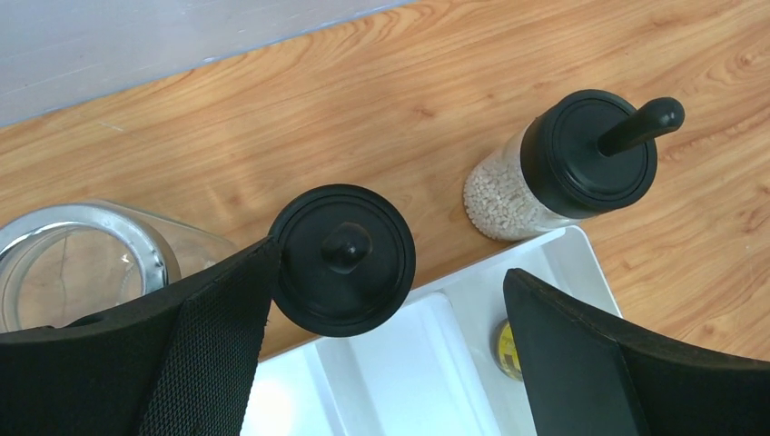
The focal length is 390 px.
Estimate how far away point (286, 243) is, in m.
0.154
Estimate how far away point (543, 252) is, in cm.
28.9
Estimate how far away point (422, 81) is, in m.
0.299
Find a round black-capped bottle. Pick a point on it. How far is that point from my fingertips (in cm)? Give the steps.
Where the fingertips would meet: at (390, 270), depth ~ 14.9 cm
Round black-capped bottle: at (343, 259), depth ~ 12.0 cm
Ahead = object depth - fingertip depth = 12.0 - 14.9 = -2.9 cm
Right of the fingertips ~ -1.4 cm
Down from the fingertips ~ -0.7 cm
Distance = sqrt(ahead**2 + right**2 + down**2) = sqrt((-2.9)**2 + (-1.4)**2 + (-0.7)**2) = 3.3 cm
